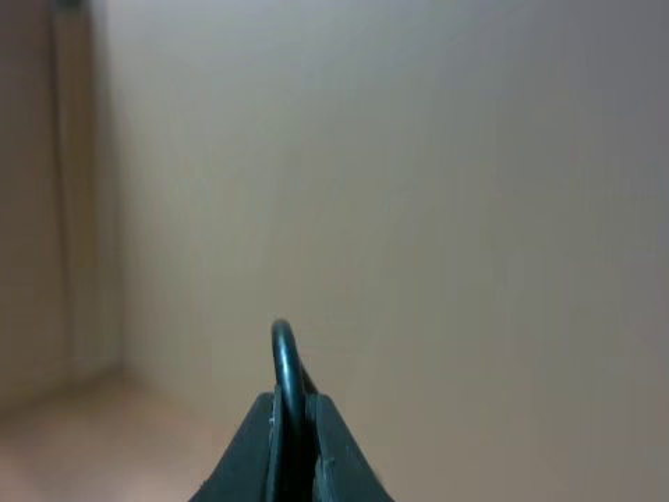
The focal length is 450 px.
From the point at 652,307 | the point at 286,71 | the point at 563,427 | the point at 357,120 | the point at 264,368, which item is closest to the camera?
the point at 652,307

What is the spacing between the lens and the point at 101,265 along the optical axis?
2.796ft

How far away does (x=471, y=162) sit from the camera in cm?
46.3

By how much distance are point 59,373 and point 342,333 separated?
601mm

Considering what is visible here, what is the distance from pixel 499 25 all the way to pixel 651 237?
227 millimetres

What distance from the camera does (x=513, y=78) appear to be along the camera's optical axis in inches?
16.82

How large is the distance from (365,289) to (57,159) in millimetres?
593

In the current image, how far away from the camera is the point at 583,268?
42.6 centimetres

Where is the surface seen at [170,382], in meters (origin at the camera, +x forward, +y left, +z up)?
(0.849, 0.317, -0.255)

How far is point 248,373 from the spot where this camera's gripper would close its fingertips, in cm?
65.3

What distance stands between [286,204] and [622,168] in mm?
371

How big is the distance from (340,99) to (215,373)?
0.500 metres

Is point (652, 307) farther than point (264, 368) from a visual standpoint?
No

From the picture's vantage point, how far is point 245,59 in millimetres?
596

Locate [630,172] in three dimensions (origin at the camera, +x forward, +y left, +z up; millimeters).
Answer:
(393, -244, 65)

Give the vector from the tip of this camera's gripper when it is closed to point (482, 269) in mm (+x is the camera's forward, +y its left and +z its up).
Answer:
(382, -159, 15)

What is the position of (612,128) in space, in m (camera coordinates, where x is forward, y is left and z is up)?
(0.394, -0.230, 0.102)

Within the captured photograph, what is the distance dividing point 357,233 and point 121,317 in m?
0.605

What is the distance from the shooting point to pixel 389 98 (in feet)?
1.632

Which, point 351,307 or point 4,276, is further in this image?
point 4,276

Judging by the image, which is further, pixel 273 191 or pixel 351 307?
pixel 273 191

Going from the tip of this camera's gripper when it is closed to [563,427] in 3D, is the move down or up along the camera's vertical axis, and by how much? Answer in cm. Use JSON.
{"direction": "down", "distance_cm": 13.9}

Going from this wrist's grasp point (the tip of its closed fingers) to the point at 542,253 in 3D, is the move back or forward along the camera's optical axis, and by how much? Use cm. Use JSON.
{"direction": "forward", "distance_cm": 34.7}

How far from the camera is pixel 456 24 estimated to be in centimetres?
44.6

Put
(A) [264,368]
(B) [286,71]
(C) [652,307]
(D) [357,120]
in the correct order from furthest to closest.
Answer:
1. (A) [264,368]
2. (B) [286,71]
3. (D) [357,120]
4. (C) [652,307]

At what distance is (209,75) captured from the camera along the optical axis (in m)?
0.638

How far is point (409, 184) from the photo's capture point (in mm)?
504
